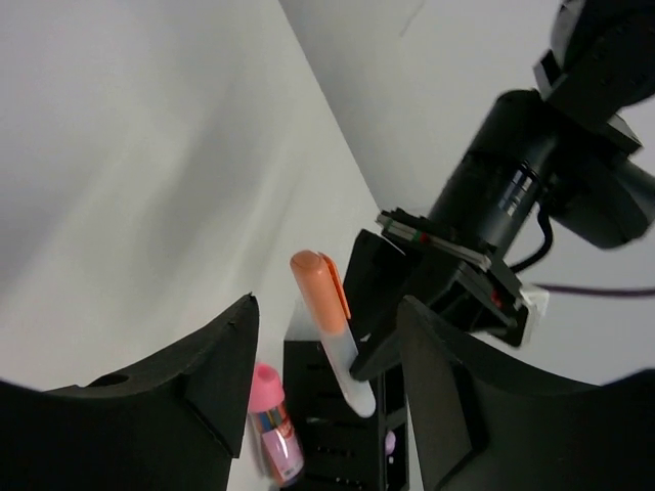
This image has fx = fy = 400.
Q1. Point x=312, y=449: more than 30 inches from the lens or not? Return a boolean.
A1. false

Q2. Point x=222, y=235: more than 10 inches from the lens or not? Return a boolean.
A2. true

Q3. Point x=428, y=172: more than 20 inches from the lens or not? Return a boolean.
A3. true

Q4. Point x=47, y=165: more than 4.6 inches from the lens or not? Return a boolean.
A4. true

